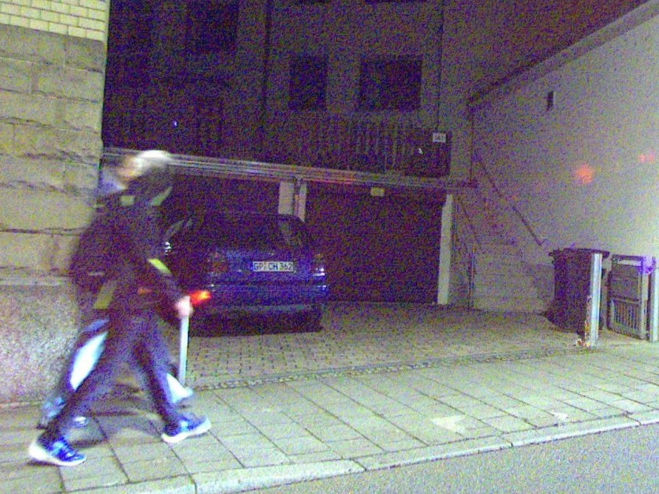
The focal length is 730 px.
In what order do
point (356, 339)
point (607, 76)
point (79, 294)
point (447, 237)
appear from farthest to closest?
point (447, 237)
point (607, 76)
point (356, 339)
point (79, 294)

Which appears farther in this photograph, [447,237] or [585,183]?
[447,237]

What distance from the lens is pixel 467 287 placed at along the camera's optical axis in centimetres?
1211

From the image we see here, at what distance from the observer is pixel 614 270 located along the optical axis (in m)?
9.13

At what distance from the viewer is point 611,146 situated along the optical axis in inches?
383

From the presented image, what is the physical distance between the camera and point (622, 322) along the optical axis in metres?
8.92

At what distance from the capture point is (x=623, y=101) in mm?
9405

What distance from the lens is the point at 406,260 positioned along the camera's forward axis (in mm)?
13537

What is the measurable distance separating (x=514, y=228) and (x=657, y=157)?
4849mm

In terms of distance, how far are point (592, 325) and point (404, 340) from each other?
7.17 ft

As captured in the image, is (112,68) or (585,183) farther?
(112,68)

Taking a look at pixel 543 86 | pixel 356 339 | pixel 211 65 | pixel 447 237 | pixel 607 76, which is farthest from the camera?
pixel 211 65

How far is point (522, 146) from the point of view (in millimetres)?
13087

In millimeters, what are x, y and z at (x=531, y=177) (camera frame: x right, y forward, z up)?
(3606, 12574, 1195)

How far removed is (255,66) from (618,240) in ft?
40.5

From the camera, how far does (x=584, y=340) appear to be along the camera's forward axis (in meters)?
7.96

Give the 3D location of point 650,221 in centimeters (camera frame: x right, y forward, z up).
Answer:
(401, 866, 30)

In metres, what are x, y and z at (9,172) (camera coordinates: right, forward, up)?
(-2.31, 5.68, 0.53)

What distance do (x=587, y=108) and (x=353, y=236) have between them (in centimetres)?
475

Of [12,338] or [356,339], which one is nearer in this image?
[12,338]

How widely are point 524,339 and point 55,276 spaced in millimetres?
5514

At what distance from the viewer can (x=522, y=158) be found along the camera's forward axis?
1306cm

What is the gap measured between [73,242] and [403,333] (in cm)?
494
